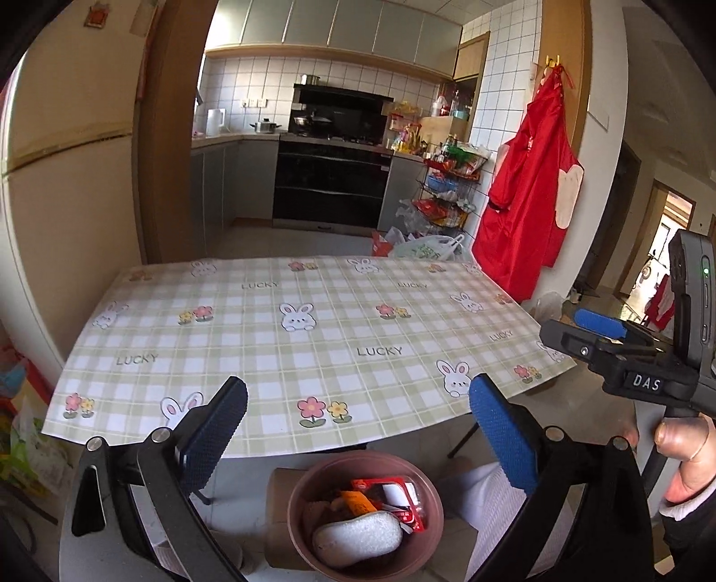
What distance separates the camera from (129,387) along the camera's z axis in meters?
0.320

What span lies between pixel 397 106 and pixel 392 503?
2.796 m

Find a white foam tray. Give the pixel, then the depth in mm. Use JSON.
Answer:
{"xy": [358, 535], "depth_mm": 339}

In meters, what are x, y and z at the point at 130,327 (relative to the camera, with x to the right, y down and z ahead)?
(-0.465, 0.061, 0.425)

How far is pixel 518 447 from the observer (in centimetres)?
6.9

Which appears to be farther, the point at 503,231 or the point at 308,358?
the point at 503,231

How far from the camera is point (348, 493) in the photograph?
16.55 inches

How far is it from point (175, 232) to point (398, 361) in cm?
94.2

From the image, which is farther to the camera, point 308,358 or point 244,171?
point 244,171

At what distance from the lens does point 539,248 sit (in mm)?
910

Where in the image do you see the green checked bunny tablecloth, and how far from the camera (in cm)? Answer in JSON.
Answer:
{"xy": [313, 331], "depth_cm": 53.2}

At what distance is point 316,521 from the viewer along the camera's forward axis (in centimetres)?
38.8

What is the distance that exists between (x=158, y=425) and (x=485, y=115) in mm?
2175

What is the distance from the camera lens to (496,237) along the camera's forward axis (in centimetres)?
112.0

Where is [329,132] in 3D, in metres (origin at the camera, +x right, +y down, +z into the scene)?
(-0.230, -1.400, 2.032)

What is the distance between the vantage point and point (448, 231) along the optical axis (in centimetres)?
177.5

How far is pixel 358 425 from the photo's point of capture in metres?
0.375

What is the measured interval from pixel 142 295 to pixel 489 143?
6.343 feet

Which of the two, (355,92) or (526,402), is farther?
(355,92)
